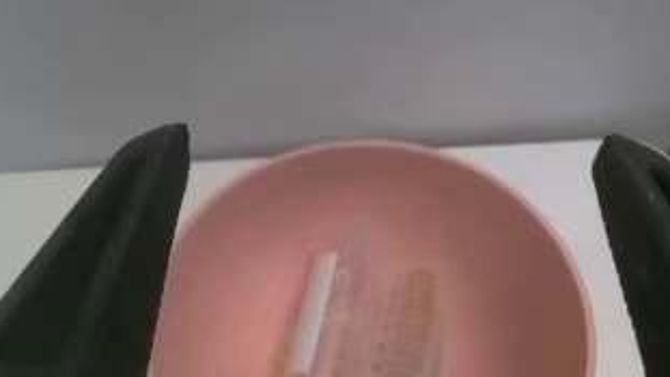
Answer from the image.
Depth check: is the pink bowl @ (511, 287) in front of pixel (201, 100) from the camera's point of view?
A: No B: Yes
B
Pixel (345, 106) or pixel (186, 306), which one's closer?
A: pixel (345, 106) B: pixel (186, 306)
B
Tell me the distance between the camera and pixel (147, 115).
A: 17.1 centimeters B: 33.9 centimeters
B
From the viewpoint of this shot, is pixel (42, 151) under 80 centimeters away?
A: Yes B: No
A
